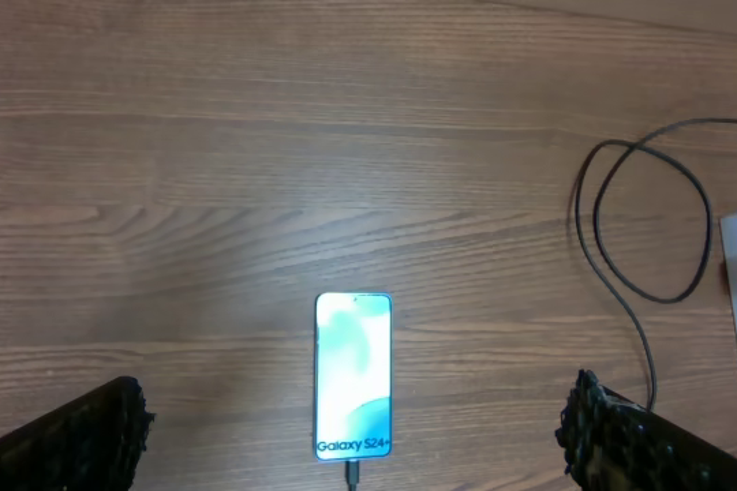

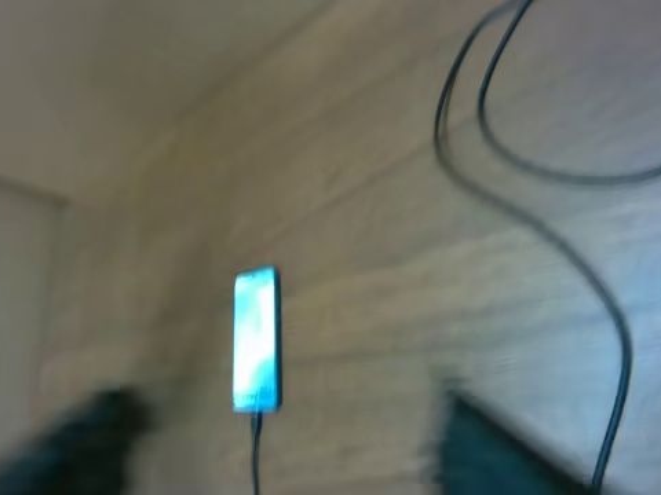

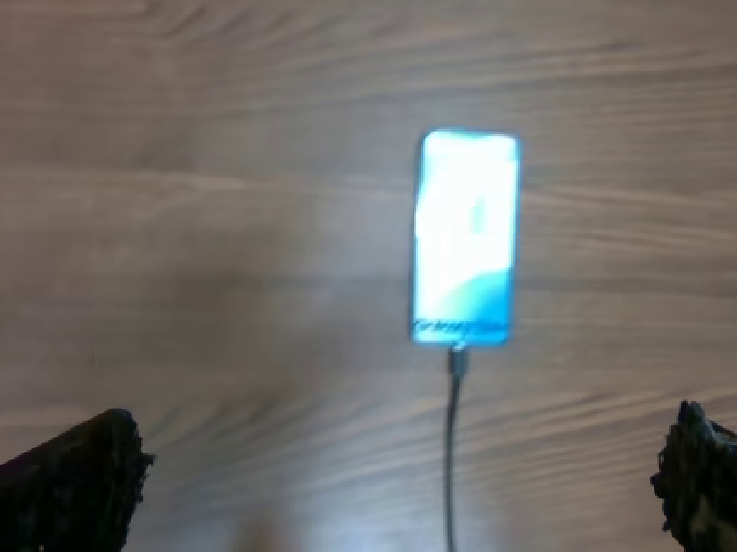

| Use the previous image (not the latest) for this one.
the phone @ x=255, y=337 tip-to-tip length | 16 cm |
